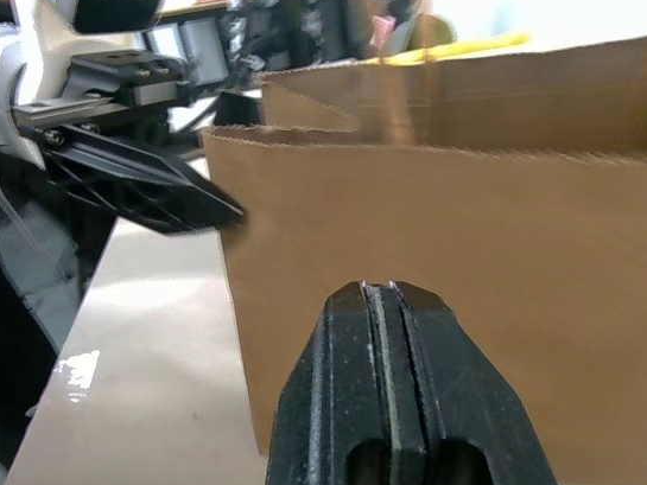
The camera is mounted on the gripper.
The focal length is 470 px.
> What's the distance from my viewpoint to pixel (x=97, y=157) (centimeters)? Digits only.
15.5
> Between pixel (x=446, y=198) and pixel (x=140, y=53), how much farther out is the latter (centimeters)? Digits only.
6.4
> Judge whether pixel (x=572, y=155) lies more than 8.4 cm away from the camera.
Yes
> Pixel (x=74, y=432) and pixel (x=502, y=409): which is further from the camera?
pixel (x=74, y=432)
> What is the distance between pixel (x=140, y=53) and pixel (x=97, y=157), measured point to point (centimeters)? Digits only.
5.7
